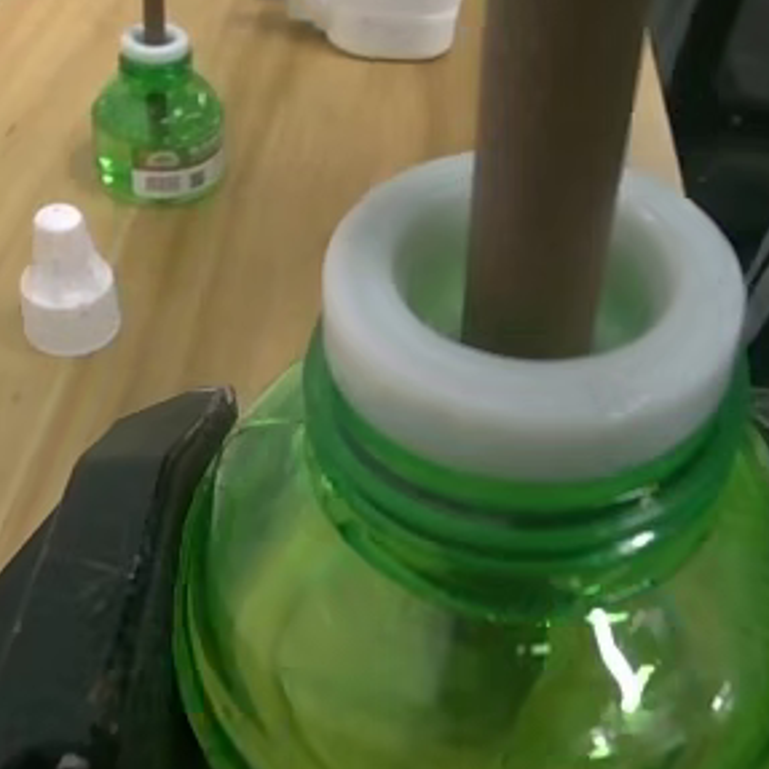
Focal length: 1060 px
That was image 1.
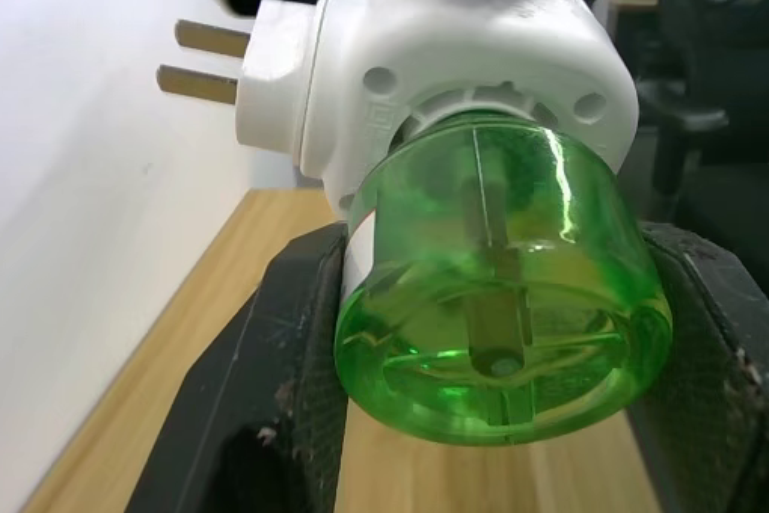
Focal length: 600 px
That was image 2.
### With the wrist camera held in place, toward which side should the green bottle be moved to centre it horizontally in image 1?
Right.

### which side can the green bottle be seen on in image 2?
Right.

